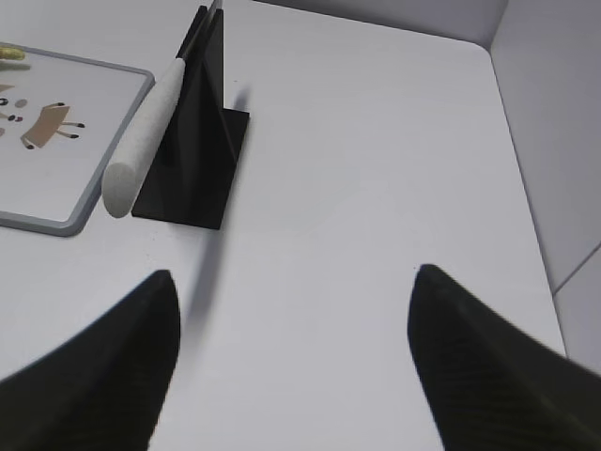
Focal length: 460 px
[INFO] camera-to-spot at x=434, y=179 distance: 49.2 cm
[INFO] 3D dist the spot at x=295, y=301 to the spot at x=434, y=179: 21.1 cm
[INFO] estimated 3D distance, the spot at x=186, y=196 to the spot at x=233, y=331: 12.0 cm
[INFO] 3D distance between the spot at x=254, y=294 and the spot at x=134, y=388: 29.5 cm
